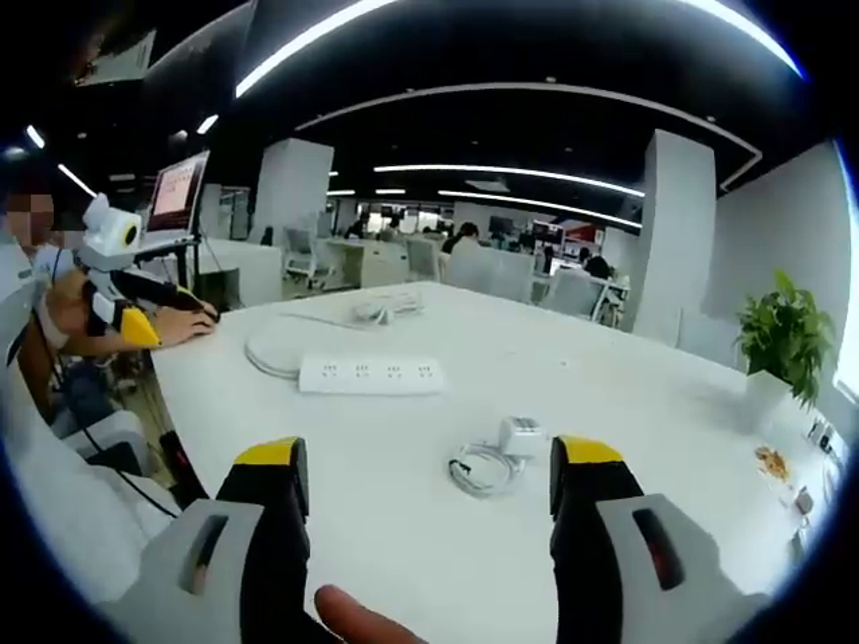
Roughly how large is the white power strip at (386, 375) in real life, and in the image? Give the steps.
Real span ≈ 20.0 cm
Opposite edges: (299, 373), (443, 377)
Span in the image = √((443 − 299)² + (377 − 373)²) = 144 px
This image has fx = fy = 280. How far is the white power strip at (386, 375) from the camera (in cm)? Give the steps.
Depth = focal length × real span ÷ span in the image = 280 × 20.0 ÷ 144 = 38.9 cm
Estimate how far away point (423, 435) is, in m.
0.305
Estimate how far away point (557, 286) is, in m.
1.869
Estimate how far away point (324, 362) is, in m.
0.375
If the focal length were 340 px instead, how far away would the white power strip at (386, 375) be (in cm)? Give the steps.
Depth = focal length × real span ÷ span in the image = 340 × 20.0 ÷ 144 = 47.2 cm
